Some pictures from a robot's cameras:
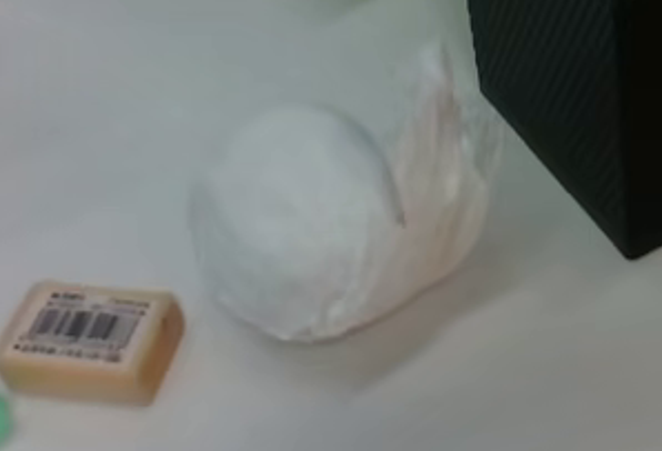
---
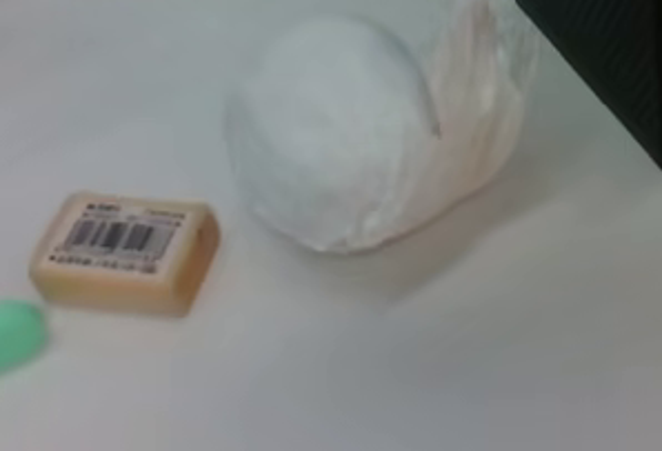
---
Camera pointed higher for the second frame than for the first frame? no
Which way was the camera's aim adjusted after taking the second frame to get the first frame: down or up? up
